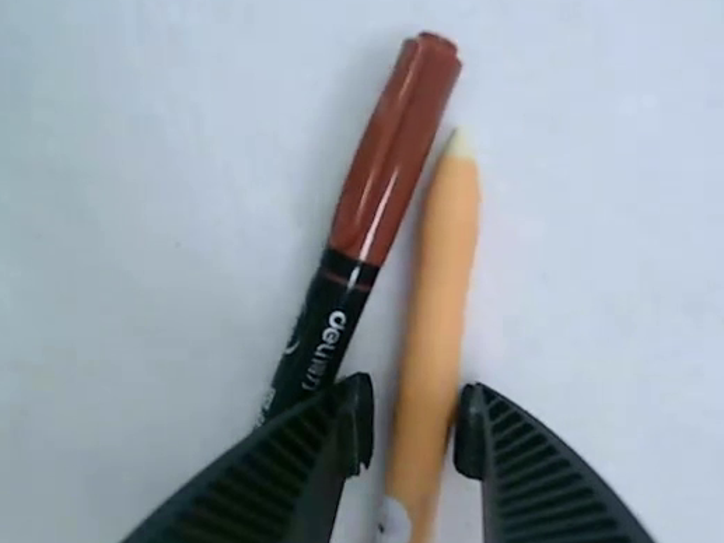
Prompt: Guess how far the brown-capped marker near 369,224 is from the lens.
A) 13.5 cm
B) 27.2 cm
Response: A

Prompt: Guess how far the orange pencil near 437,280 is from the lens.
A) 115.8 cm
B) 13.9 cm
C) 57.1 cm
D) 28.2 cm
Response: B

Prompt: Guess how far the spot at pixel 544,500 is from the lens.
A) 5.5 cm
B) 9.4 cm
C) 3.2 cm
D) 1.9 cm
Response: B

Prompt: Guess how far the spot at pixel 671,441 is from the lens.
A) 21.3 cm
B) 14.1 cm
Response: B

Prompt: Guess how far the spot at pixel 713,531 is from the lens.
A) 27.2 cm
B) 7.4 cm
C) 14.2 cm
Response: C

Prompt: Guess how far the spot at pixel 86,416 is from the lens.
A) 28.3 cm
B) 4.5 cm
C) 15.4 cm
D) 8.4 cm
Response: C

